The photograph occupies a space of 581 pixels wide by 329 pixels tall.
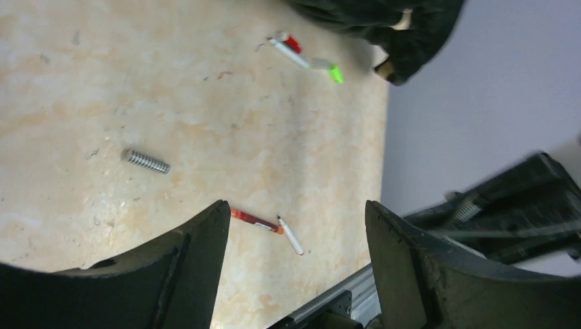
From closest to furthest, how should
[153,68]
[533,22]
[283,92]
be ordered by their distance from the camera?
[153,68] → [283,92] → [533,22]

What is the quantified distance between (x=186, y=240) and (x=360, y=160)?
527 millimetres

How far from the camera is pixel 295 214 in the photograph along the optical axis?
0.431 meters

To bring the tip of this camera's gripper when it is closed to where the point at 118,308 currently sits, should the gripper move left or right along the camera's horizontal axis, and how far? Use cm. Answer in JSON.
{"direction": "left", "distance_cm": 3.5}

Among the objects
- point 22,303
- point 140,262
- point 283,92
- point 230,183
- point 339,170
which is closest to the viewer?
point 22,303

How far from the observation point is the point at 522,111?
0.590 meters

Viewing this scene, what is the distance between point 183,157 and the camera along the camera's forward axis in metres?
0.280

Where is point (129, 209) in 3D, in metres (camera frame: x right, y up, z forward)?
(-0.137, -0.037, 0.244)

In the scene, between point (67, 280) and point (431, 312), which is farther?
point (431, 312)

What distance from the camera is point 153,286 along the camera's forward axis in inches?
2.81

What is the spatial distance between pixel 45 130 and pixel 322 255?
1.351ft

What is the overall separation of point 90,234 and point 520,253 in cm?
33.4

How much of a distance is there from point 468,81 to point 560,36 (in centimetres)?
16.3

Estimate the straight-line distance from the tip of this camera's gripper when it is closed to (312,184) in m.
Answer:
0.312

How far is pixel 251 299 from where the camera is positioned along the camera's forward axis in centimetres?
37.0

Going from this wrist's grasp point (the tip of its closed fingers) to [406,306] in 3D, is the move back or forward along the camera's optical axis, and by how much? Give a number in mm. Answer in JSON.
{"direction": "back", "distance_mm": 56}

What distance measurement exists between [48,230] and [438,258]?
0.799 ft

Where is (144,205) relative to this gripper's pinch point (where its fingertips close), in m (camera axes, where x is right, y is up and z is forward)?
(-0.130, -0.016, 0.105)

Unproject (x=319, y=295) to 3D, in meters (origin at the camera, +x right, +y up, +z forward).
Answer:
(0.042, -0.224, 0.503)

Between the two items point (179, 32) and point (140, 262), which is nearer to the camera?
point (140, 262)

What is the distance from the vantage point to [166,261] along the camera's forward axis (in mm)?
78

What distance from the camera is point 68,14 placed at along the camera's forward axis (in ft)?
0.659

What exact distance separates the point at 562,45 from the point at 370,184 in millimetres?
444

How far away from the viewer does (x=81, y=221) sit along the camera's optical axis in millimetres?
217

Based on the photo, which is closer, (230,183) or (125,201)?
(125,201)

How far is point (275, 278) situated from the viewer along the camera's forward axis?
405 mm

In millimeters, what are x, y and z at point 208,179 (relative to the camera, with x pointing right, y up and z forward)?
(-89, -16, 305)
